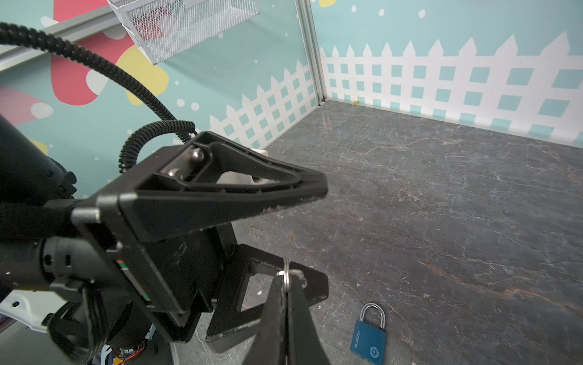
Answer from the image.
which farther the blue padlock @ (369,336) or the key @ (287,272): the blue padlock
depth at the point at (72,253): 104 mm
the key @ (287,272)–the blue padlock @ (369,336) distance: 249 mm
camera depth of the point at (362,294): 307 mm
